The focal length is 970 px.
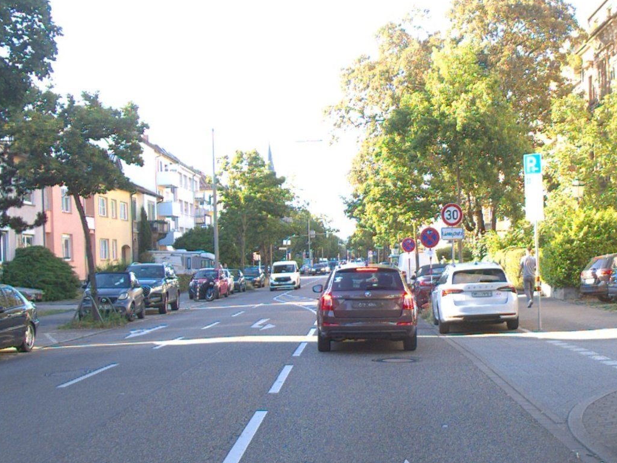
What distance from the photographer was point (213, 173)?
2153 inches

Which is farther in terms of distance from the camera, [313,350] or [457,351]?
[313,350]

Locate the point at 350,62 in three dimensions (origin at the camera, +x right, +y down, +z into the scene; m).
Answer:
(2.30, -8.62, 52.08)

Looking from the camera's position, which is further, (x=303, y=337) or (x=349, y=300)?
(x=303, y=337)

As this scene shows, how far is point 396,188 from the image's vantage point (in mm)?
41010

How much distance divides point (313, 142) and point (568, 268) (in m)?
23.1

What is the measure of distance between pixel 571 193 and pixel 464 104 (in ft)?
44.3

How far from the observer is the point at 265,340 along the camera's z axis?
19.9m

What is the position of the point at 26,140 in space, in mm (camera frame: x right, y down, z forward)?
(-7537, -2313, 26678)

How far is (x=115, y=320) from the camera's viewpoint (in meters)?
29.5

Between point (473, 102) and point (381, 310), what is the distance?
460 inches

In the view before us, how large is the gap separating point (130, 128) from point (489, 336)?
1369 cm

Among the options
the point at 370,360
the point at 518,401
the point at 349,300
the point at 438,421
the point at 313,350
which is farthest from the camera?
the point at 313,350

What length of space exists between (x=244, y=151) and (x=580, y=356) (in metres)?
53.0

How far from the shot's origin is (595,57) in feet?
178

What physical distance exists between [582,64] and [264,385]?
4987 cm

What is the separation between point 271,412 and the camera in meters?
9.99

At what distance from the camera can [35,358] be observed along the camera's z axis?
62.8 feet

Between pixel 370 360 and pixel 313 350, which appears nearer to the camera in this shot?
pixel 370 360

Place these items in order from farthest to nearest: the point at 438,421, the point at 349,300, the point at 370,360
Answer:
the point at 349,300 > the point at 370,360 > the point at 438,421

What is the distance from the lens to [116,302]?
31302mm

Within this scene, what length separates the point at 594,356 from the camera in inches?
568

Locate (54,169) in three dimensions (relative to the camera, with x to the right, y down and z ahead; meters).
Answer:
(-6.92, -1.60, 27.09)
